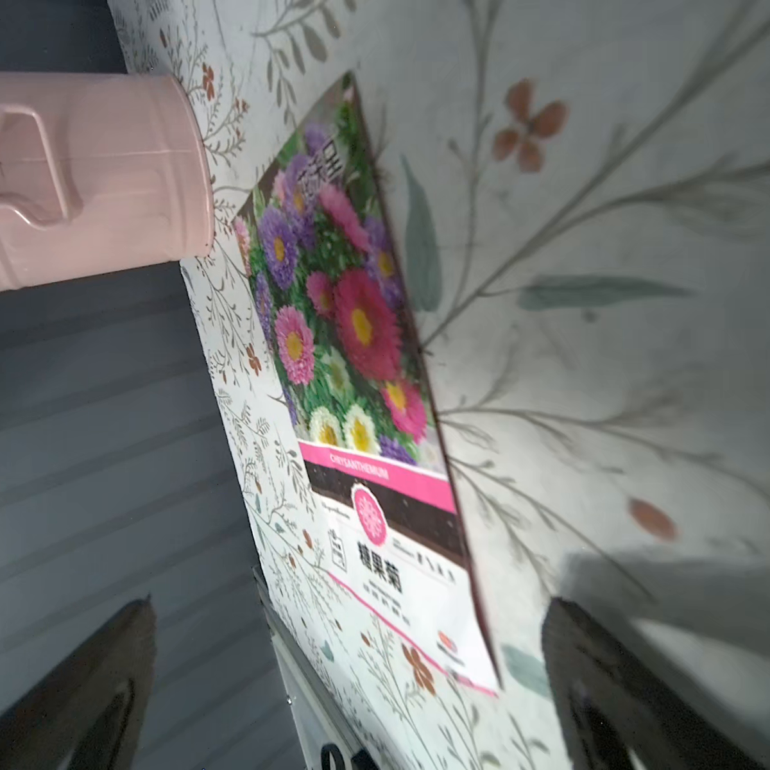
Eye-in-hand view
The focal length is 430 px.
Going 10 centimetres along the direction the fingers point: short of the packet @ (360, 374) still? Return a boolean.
False
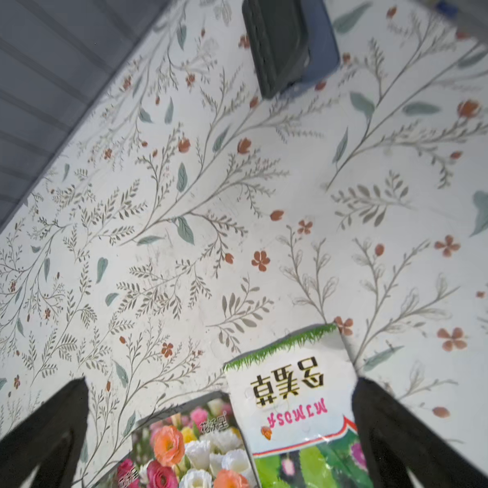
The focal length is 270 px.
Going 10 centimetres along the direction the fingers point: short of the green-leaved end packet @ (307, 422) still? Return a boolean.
False
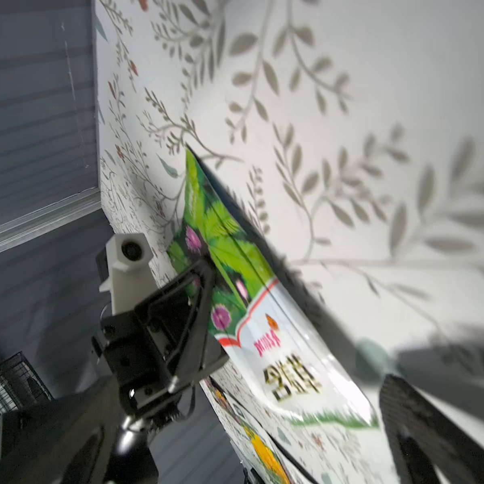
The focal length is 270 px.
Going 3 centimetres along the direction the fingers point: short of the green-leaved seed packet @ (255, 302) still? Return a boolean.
True
